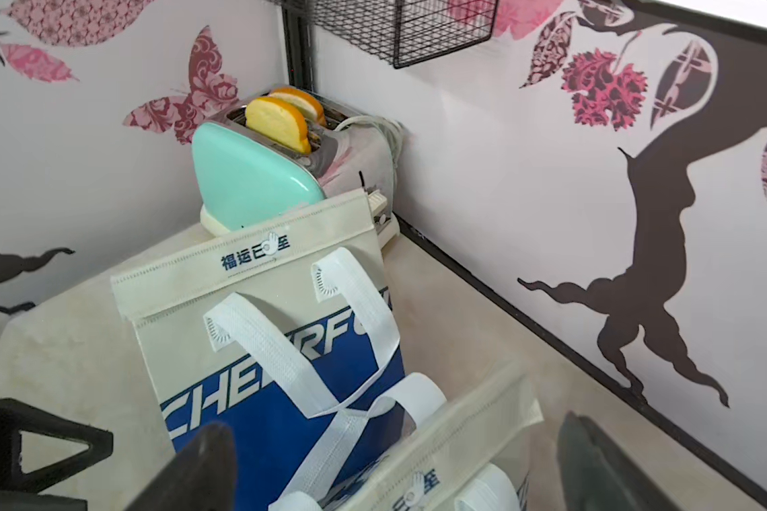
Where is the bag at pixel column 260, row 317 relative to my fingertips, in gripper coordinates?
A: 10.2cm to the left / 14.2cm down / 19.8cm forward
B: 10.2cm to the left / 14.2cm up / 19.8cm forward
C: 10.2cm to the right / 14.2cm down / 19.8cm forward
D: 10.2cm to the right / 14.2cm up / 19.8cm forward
A
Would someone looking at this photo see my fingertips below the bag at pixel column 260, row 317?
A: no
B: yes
B
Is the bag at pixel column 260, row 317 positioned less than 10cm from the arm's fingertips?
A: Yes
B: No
B
